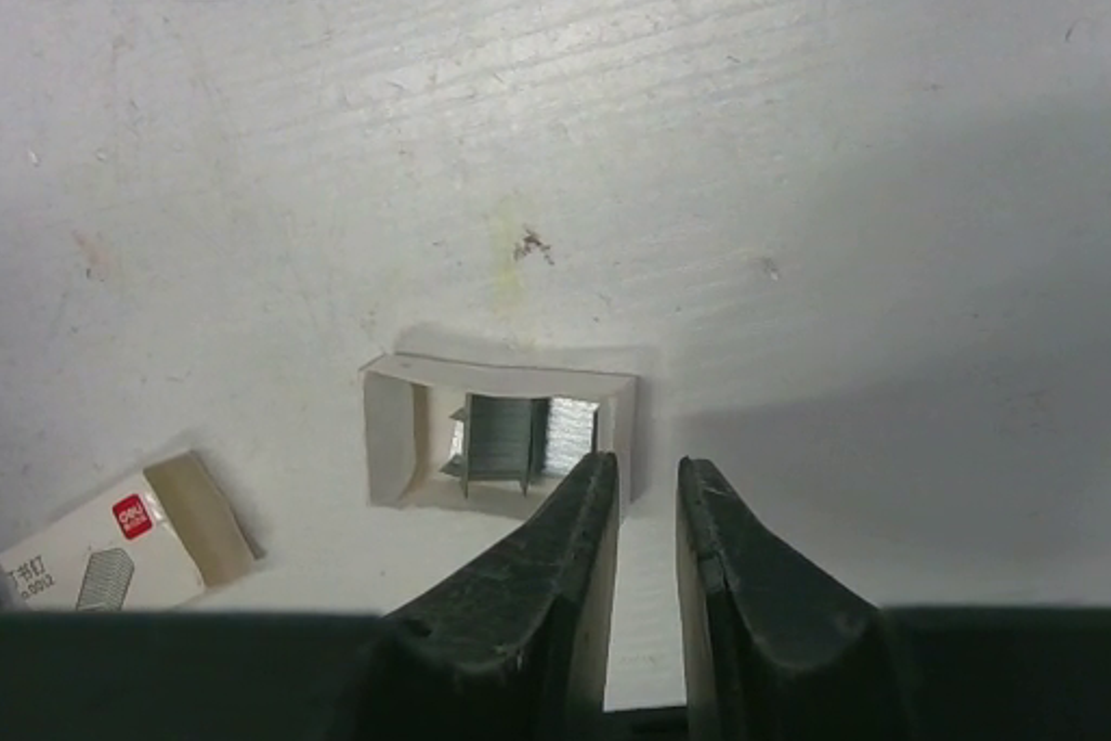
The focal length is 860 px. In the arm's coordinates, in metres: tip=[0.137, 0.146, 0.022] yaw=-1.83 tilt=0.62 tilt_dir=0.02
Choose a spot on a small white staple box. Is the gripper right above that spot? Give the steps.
Small white staple box: pixel (159, 540)
Where the gripper would land: (670, 428)
Gap right in the image ≈ -0.107 m
Gap up in the image ≈ -0.026 m
Image right, in the arm's axes = (cos(yaw), sin(yaw)) = (cos(-1.83), sin(-1.83)) = (-0.256, -0.967)
Image up, in the arm's axes = (-sin(yaw), cos(yaw)) = (0.967, -0.256)
Move = gap right × image right + gap up × image up = -0.107 × (-0.256, -0.967) + (-0.026) × (0.967, -0.256) = (0.002, 0.110) m
Goal = tip + move = (0.137, 0.146) + (0.002, 0.110) = (0.139, 0.256) m
Distance to move = √(0.002² + 0.110²) = 0.110 m
Lined up (within 0.02 m)? 0.110 ≥ 0.02, so no
